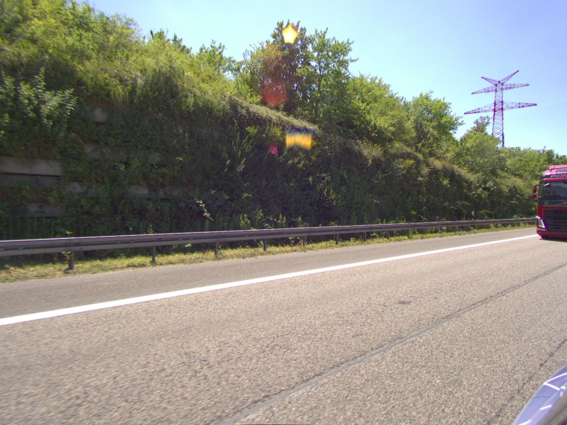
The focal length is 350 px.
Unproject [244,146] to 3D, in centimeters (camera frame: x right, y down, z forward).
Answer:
(-168, -271, 1498)

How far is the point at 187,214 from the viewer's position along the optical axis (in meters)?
13.0

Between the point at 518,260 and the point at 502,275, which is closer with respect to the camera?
the point at 502,275

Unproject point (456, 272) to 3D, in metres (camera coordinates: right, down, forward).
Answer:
(4.04, 1.34, 8.38)

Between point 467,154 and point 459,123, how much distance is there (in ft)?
21.0

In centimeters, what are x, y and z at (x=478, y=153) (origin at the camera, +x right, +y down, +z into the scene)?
(2021, -595, 3717)

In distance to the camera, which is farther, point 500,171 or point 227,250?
point 500,171

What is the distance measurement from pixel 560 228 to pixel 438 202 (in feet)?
27.9

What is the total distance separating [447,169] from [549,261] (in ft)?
68.2

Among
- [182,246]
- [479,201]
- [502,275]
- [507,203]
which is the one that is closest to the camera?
[502,275]

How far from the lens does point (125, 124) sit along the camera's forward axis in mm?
12108

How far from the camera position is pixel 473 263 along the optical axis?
9775 mm

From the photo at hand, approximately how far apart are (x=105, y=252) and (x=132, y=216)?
1678 mm

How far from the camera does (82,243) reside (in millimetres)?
8107

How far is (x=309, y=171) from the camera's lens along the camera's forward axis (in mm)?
18530

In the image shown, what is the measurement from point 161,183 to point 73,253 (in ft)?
16.0

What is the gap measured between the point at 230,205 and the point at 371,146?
1189 cm

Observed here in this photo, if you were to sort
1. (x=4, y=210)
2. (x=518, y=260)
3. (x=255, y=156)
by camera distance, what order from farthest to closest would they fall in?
(x=255, y=156) → (x=518, y=260) → (x=4, y=210)

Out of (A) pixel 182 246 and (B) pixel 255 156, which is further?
(B) pixel 255 156

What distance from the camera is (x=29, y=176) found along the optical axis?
10763 mm

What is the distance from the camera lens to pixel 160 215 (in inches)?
486

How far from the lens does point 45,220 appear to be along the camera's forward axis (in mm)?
9980

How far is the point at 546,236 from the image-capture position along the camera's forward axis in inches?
751
